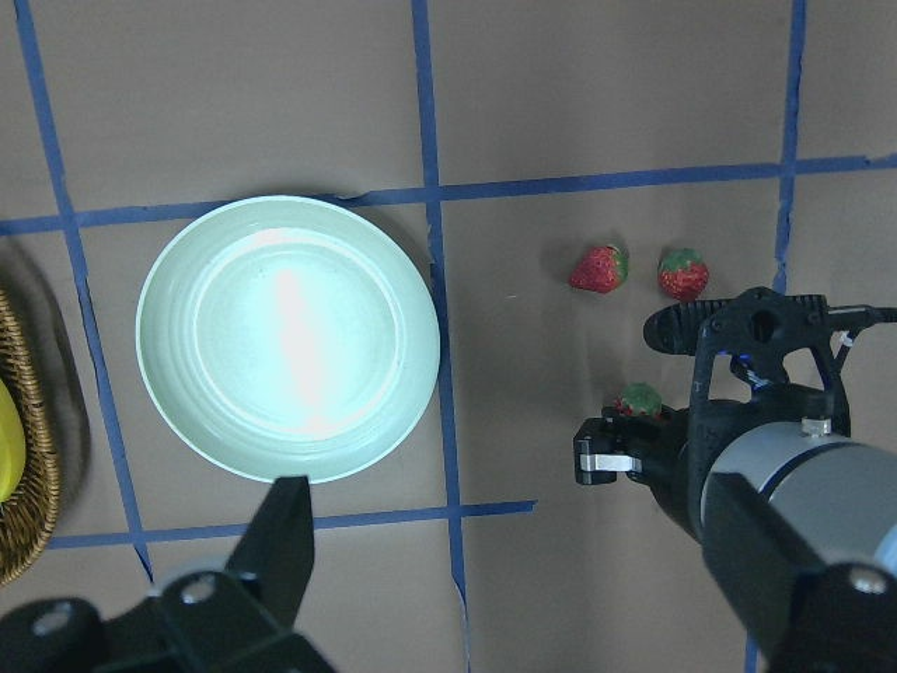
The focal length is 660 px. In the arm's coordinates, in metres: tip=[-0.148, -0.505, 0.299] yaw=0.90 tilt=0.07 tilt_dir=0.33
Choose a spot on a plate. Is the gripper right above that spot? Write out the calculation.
Plate: at (288, 330)
Going straight down, the gripper lands at: (460, 285)
Error right in the picture ≈ -0.118 m
Error up in the picture ≈ -0.027 m
Picture right, in the arm's axes = (cos(yaw), sin(yaw)) = (cos(0.90), sin(0.90)) = (0.622, 0.783)
Picture up, in the arm's axes = (-sin(yaw), cos(yaw)) = (-0.783, 0.622)
Move = error right * picture right + error up * picture up = -0.118 * (0.622, 0.783) + (-0.027) * (-0.783, 0.622) = (-0.052, -0.109) m
Goal = tip + move = (-0.148, -0.505) + (-0.052, -0.109) = (-0.200, -0.614) m
Length of the move = sqrt((-0.052)^2 + (-0.109)^2) = 0.121 m
Lined up (within 0.02 m)? 0.121 >= 0.02, so no
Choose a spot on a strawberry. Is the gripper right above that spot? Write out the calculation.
Strawberry: at (683, 274)
Going straight down, the gripper lands at: (460, 285)
Error right in the picture ≈ 0.143 m
Error up in the picture ≈ 0.009 m
Picture right, in the arm's axes = (cos(yaw), sin(yaw)) = (cos(0.90), sin(0.90)) = (0.622, 0.783)
Picture up, in the arm's axes = (-sin(yaw), cos(yaw)) = (-0.783, 0.622)
Move = error right * picture right + error up * picture up = 0.143 * (0.622, 0.783) + 0.009 * (-0.783, 0.622) = (0.082, 0.118) m
Goal = tip + move = (-0.148, -0.505) + (0.082, 0.118) = (-0.066, -0.387) m
Length of the move = sqrt(0.082^2 + 0.118^2) = 0.144 m
Lined up (within 0.02 m)? 0.144 >= 0.02, so no
